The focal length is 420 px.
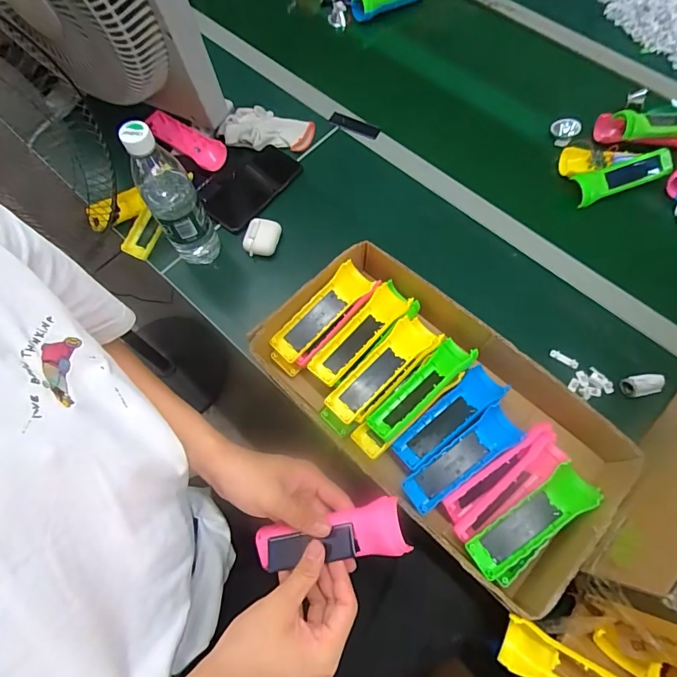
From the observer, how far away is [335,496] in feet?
1.381

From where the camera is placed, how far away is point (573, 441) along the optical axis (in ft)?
1.761

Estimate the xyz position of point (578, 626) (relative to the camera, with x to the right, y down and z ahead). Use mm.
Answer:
(239, 287, 420)

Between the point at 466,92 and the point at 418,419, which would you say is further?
the point at 466,92

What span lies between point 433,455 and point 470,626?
7.98 inches

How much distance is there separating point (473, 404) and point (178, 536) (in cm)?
36.4

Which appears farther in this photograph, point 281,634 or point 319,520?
point 319,520

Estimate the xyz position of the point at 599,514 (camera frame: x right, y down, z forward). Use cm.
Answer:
(27.4, 18.5, 44.3)

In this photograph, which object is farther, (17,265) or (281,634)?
(281,634)

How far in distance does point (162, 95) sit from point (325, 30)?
1.610 ft

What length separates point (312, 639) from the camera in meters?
0.339

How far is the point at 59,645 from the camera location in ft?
0.833

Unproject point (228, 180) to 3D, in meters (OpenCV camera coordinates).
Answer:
(-0.188, -0.270, 0.720)

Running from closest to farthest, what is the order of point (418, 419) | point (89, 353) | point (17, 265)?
point (17, 265) < point (89, 353) < point (418, 419)

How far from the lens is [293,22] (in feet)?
3.362

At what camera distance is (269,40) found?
1.158 m

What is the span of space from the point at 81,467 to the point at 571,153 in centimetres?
81.2

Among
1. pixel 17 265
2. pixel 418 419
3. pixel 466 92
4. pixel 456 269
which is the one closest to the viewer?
pixel 17 265

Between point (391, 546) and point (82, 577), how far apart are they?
245 mm

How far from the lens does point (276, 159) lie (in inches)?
28.80

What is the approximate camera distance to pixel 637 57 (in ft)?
2.806

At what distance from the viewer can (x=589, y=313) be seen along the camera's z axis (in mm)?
615

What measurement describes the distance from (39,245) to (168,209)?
0.251m
